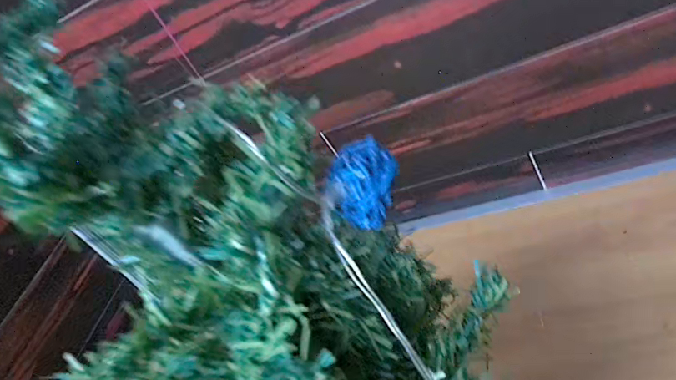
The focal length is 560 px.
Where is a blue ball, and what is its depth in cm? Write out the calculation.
Pixel: (361, 181)
Opposite edges: (329, 176), (391, 188)
Apparent span = sqrt((391 - 329)**2 + (188 - 176)**2) = 63 px
Actual span ~ 2.3 cm
Distance from the camera = focal length * actual span / apparent span = 560 * 2.3 / 63 = 20.4 cm
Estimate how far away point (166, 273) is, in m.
0.20
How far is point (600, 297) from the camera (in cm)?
54.3
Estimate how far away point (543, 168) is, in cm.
66.1
